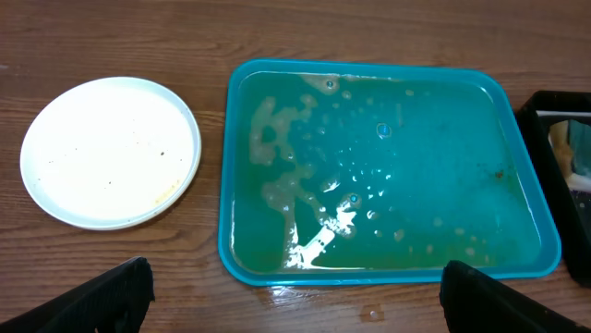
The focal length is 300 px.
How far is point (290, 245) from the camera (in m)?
0.34
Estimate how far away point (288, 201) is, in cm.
36.3
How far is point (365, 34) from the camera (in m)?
0.49
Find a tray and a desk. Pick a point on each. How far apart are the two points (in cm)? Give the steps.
Tray: at (235, 259), depth ≈ 32.7 cm
Desk: at (370, 27), depth ≈ 50.2 cm
Offset in the image plane ≈ 38.6 cm
Depth offset = 50.2 − 32.7 = 17.5 cm
Total distance = √(offset in the image plane² + depth offset²) = √(38.6² + 17.5²) = 42.4 cm
